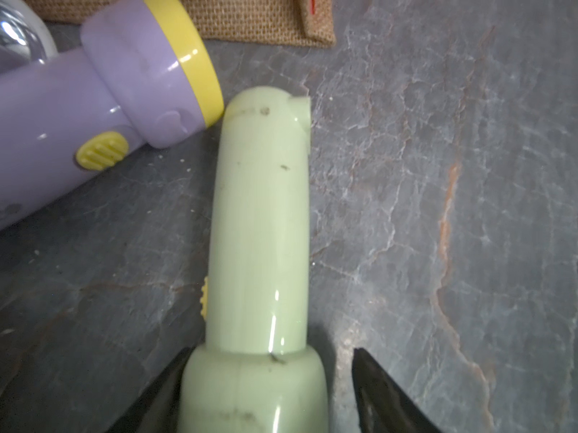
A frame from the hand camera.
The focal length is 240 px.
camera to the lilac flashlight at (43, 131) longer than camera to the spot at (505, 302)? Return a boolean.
false

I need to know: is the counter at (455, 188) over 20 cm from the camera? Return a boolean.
false

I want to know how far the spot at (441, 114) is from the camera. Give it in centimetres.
15.1 cm

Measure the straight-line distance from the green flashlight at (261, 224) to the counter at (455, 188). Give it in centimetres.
12.1 cm

